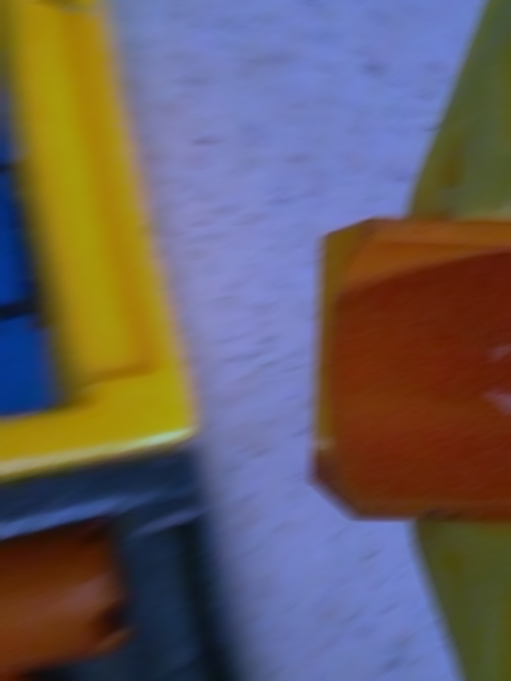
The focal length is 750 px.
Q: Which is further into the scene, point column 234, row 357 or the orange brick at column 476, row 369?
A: Point column 234, row 357.
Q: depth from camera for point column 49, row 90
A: 160 millimeters.
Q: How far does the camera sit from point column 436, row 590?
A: 84 millimeters.
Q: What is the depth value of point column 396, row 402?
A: 89 millimeters.
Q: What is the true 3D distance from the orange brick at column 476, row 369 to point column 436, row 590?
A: 26 millimeters.
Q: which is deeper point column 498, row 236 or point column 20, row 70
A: Point column 20, row 70.
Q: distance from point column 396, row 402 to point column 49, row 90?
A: 111 millimeters.
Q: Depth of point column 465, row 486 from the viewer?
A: 86 millimeters.
